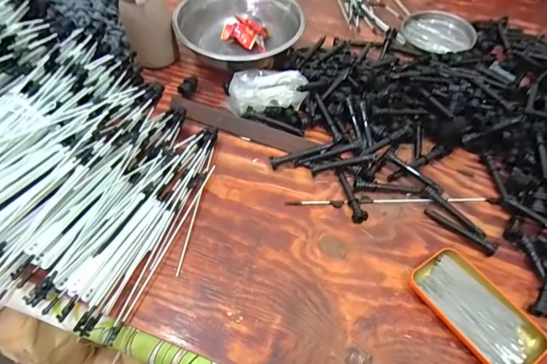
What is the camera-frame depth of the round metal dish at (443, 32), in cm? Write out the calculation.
Opposite edges: (401, 24), (476, 42)
Actual size parallel to the image plane ≈ 14.5 cm
Size in the image = √((476 - 401)² + (42 - 24)²) = 77 px
Focal length ≈ 350 px
Distance from the camera = focal length · actual size / size in the image = 350 · 14.5 / 77 = 65.9 cm
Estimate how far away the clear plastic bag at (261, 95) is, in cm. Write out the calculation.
Opposite edges: (228, 93), (307, 93)
Actual size parallel to the image plane ≈ 12.5 cm
Size in the image = 307 - 228 = 79 px
Distance from the camera = focal length · actual size / size in the image = 350 · 12.5 / 79 = 55.4 cm
